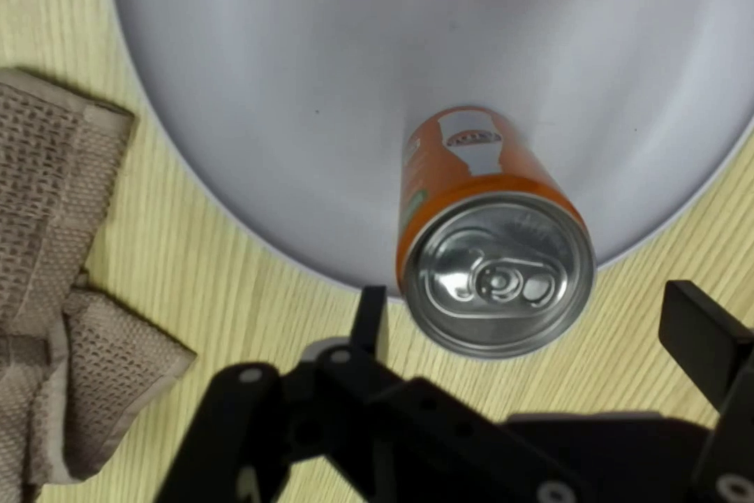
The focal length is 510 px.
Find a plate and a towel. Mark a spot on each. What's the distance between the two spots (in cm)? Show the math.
Plate: pixel (292, 154), depth ≈ 22.9 cm
Towel: pixel (40, 202), depth ≈ 22.3 cm
Difference in the image plane ≈ 11.0 cm
Depth difference = 22.9 - 22.3 = 0.6 cm
Total distance = √(difference in the image plane² + depth difference²) = √(11.0² + 0.6²) = 11.0 cm
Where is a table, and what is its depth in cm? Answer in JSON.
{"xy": [208, 300], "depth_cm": 26.3}
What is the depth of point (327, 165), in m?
0.233
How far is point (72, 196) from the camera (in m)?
0.227
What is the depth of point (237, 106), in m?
0.219
